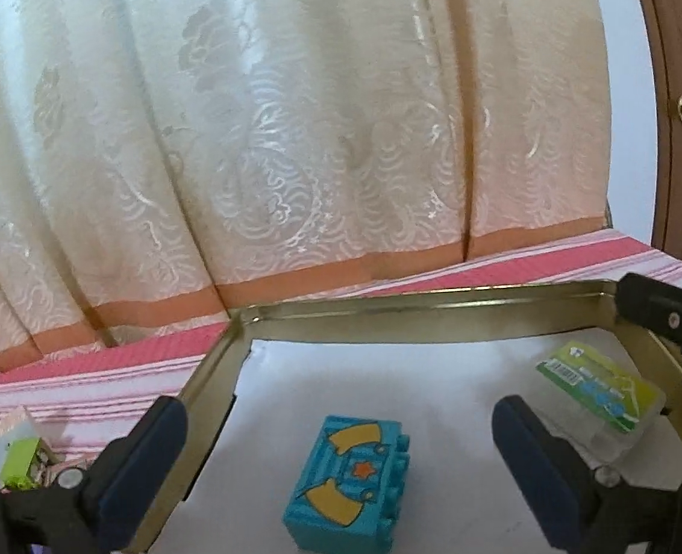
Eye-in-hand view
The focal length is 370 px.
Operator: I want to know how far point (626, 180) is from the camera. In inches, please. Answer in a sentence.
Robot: The z-distance from the camera to point (626, 180) is 19.4 inches.
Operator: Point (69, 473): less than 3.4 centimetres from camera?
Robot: no
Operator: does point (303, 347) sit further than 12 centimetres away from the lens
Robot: yes
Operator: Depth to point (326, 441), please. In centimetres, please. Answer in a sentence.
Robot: The range from the camera to point (326, 441) is 16.1 centimetres.
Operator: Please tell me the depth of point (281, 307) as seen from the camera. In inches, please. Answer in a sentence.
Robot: Point (281, 307) lies at roughly 10.5 inches from the camera.
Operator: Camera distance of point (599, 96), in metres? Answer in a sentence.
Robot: From where the picture was taken, point (599, 96) is about 0.333 metres away.
